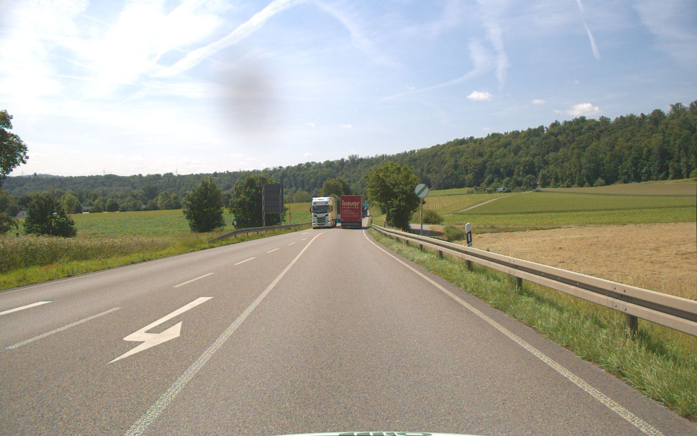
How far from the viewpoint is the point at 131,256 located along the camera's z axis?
928 inches

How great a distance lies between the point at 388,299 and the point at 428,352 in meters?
4.06

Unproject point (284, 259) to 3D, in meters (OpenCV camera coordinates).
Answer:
(-2.41, 1.48, 20.17)

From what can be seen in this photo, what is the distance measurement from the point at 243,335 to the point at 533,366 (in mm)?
3604

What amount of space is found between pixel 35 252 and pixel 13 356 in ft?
46.4

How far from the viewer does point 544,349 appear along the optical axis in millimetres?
6704

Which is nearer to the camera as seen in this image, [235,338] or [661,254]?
[235,338]

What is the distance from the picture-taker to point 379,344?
6.90 metres

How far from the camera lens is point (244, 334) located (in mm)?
7499

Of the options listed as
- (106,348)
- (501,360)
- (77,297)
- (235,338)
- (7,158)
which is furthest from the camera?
(7,158)

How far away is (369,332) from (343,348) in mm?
1019

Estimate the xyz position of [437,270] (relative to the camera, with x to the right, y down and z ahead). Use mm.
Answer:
(2229, 1413, 15658)

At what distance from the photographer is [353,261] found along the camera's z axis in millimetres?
19319

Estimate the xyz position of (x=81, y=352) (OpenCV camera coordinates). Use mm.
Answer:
(-3047, 1465, 6537)

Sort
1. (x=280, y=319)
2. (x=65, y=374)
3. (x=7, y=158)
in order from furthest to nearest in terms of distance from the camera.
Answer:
(x=7, y=158) → (x=280, y=319) → (x=65, y=374)

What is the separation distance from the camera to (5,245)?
58.0 ft

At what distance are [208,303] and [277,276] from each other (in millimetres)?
4529

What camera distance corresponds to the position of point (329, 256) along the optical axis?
21.8 m

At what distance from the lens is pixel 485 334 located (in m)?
7.54

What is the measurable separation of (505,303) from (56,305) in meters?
7.83

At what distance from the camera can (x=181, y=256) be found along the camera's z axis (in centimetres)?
2427

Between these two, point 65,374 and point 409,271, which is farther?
point 409,271
